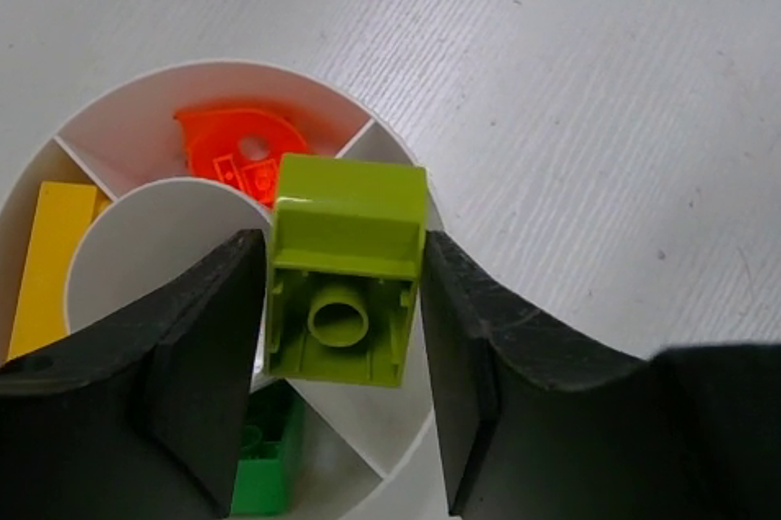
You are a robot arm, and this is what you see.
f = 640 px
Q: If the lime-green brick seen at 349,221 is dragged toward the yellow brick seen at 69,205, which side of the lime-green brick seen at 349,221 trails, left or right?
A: Right
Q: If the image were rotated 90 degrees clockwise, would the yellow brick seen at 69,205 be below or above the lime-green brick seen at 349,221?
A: Above
